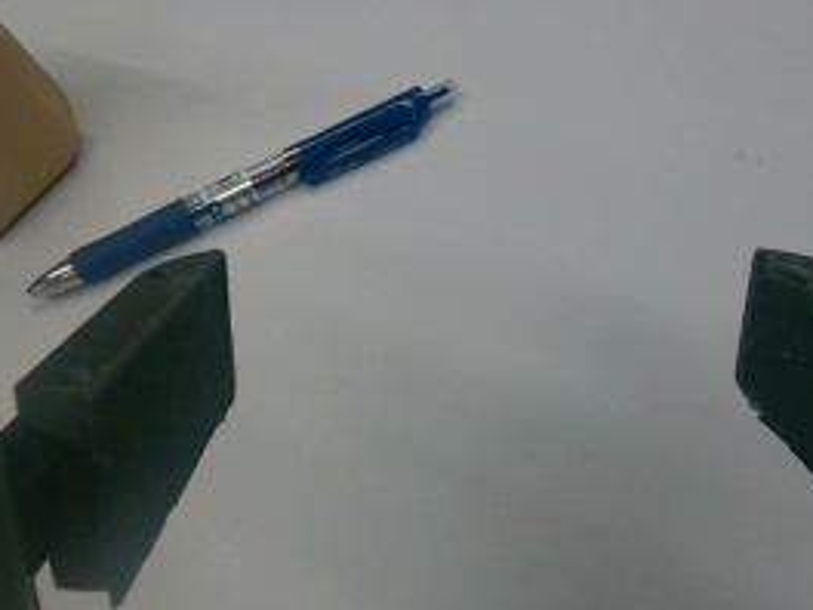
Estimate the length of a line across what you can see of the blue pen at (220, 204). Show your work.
Actual span ~ 14.7 cm
Opposite edges: (29, 295), (450, 96)
Apparent span = sqrt((450 - 29)**2 + (295 - 96)**2) = 466 px
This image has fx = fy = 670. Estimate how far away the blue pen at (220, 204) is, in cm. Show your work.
Depth = focal length * actual span / apparent span = 670 * 14.7 / 466 = 21.1 cm
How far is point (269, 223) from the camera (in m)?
0.212
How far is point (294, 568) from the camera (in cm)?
15.1
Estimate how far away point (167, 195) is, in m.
0.227
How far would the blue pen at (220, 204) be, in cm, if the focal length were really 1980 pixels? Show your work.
Depth = focal length * actual span / apparent span = 1980 * 14.7 / 466 = 62.5 cm
